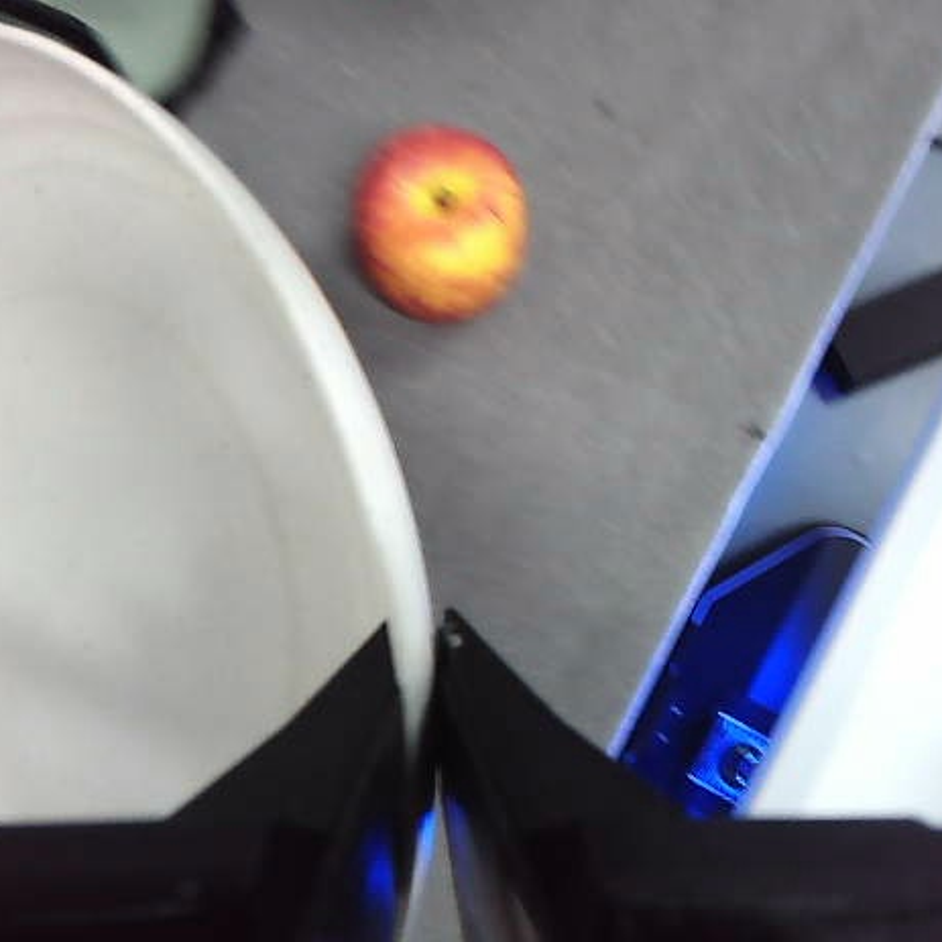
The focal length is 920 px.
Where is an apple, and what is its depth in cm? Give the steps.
Position in the image: (438, 194)
Opposite edges: (440, 125), (440, 322)
Span in the image = 322 - 125 = 197 px
Physical span ≈ 7.5 cm
Distance = focal length · physical span / span in the image = 920 · 7.5 / 197 = 35.0 cm
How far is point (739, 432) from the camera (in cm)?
37.2
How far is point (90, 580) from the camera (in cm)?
19.1
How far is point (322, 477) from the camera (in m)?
0.146
